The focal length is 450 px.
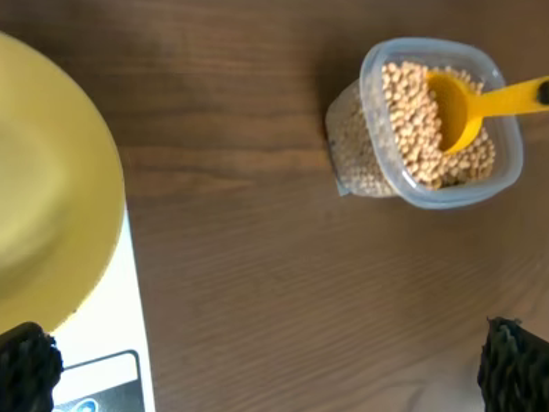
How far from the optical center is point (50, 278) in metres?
0.18

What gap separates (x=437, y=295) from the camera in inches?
15.21

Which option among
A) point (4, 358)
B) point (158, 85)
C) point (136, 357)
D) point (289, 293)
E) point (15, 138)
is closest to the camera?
point (4, 358)

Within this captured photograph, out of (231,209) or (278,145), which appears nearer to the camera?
(231,209)

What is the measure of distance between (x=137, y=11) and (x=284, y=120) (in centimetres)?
12.1

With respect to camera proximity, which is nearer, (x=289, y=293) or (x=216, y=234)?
(x=216, y=234)

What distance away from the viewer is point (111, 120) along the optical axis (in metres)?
0.26

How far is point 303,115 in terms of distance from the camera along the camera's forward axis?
33.9 cm

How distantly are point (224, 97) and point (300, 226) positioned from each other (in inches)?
4.05

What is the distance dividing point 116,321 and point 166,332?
0.04 m

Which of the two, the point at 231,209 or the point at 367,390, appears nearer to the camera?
the point at 231,209

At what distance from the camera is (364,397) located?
32.4 centimetres

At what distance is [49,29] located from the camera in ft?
0.81

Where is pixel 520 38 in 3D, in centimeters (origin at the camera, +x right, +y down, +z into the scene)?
(31.6, -21.6, 56.8)

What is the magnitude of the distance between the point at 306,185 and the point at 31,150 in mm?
187

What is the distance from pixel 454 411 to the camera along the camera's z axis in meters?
0.37

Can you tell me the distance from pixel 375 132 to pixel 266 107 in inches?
3.31

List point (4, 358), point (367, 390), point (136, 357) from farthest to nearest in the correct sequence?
point (367, 390) → point (136, 357) → point (4, 358)

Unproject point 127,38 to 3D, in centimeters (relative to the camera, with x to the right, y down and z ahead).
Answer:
(-9.0, -10.3, 27.1)

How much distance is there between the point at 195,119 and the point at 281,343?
0.508 feet

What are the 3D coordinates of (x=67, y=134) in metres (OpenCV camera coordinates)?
(-0.084, -0.029, 0.181)

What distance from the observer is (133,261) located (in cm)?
23.0

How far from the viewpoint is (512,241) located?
0.47 meters
